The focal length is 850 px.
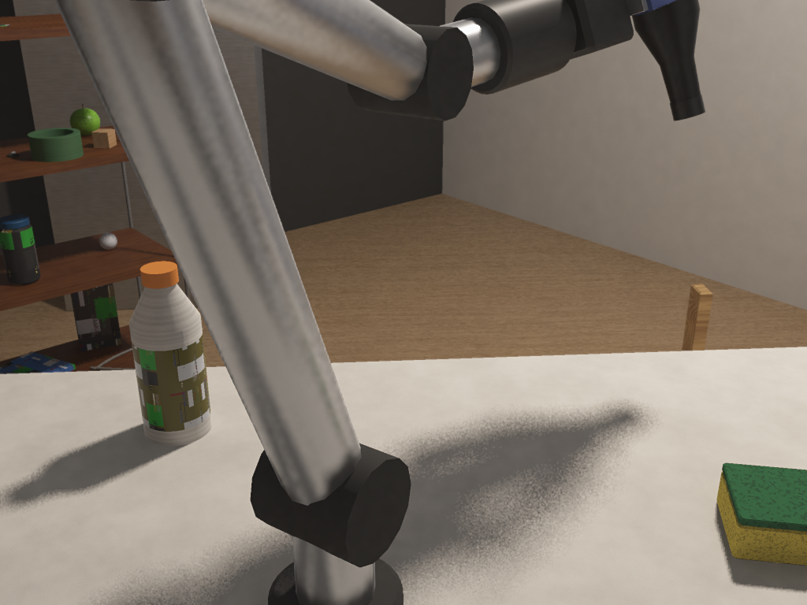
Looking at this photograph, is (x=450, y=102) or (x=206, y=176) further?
(x=450, y=102)

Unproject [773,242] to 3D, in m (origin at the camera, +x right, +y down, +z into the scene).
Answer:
(1.306, -0.213, 3.019)

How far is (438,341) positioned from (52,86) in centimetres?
145.8

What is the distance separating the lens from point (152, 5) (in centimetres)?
29.8

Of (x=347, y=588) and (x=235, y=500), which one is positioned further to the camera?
(x=235, y=500)

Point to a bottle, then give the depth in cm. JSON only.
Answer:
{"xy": [169, 360], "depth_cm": 71.9}

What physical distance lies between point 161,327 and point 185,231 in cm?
37.3

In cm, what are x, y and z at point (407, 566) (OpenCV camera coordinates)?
(0.3, 18.8, 60.9)

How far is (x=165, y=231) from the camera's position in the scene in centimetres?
36.8

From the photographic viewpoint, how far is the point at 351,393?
83.7 centimetres

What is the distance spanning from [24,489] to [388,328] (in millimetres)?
2173

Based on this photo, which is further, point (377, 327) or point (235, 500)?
point (377, 327)

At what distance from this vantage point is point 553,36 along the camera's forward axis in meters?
0.67

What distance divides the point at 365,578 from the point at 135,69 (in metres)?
0.33

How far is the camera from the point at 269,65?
11.397 feet

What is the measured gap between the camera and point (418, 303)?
304.4 cm

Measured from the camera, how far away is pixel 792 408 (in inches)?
31.89

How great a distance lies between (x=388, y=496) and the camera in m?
0.50
